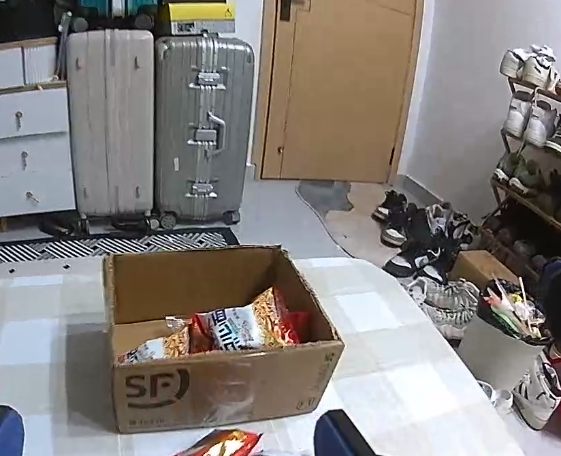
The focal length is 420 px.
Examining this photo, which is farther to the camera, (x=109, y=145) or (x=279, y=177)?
(x=279, y=177)

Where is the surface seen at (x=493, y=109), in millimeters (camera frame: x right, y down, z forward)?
(1386, -782, 2346)

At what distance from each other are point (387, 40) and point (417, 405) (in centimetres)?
274.9

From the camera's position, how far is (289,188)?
2.572 m

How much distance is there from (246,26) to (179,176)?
1152 mm

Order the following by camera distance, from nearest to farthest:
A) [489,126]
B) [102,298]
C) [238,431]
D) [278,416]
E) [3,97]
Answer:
[238,431] → [278,416] → [102,298] → [3,97] → [489,126]

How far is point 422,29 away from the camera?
9.100 feet

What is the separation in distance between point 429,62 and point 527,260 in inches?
69.71

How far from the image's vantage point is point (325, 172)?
2.926 metres

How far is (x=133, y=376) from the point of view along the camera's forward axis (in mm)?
357

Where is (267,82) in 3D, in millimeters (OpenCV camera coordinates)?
(-40, -908, 2511)

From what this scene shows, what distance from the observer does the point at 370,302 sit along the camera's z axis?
73.1 centimetres

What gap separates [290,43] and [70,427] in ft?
8.255

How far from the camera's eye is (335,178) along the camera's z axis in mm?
2993

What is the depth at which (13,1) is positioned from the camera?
131.4 cm

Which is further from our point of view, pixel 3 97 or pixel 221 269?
pixel 3 97

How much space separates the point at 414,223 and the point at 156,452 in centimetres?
209.3

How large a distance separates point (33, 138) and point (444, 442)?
1.787 m

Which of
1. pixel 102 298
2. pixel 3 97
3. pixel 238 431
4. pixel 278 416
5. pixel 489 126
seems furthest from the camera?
pixel 489 126

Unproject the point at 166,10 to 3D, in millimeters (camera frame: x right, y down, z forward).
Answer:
(-433, -979, 1629)

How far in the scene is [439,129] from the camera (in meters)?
2.856

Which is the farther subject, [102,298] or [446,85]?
[446,85]

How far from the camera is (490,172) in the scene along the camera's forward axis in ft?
7.895
